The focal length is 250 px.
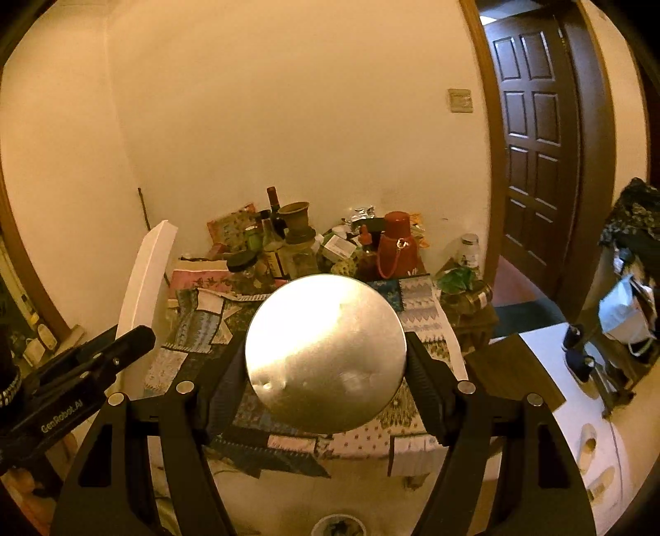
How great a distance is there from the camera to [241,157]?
0.821 metres

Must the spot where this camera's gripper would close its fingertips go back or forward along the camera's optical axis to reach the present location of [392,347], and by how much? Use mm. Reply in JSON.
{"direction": "back", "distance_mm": 35}

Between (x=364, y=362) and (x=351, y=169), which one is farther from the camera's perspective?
(x=351, y=169)

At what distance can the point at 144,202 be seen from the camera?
37.47 inches

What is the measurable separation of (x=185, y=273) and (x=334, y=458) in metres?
0.712

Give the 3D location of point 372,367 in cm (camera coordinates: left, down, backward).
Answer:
(-1.9, 3.6, -9.1)

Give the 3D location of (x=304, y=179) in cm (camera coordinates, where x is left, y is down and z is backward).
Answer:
(6.4, -32.6, -84.7)

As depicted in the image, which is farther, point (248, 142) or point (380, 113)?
point (248, 142)

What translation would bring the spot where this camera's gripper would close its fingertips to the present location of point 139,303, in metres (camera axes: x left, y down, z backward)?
(0.129, -0.015, -0.014)

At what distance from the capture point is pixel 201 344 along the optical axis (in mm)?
605

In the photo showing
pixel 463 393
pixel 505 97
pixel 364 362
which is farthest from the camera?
pixel 505 97

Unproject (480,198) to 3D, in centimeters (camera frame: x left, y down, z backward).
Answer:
(-58.5, -27.5, -77.6)

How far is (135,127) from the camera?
2.457 ft

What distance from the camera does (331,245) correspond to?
767mm

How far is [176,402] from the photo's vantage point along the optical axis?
0.062 metres

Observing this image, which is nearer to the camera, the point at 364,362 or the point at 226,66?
the point at 364,362

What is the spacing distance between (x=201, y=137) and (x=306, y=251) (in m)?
0.632

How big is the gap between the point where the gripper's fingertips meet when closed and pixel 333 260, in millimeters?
636

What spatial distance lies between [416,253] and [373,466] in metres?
0.482

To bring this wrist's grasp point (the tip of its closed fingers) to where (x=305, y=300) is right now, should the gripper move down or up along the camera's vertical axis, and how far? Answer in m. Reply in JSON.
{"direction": "up", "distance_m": 0.026}

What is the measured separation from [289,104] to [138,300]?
803 mm

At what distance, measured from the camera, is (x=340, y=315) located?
0.097 m

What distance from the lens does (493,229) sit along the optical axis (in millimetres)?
821

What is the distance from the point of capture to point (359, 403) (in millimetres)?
86

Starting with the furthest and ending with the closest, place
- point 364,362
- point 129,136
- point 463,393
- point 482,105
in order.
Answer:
point 129,136
point 482,105
point 364,362
point 463,393

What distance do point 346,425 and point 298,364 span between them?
3.1cm

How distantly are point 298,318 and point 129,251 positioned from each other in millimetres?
1177
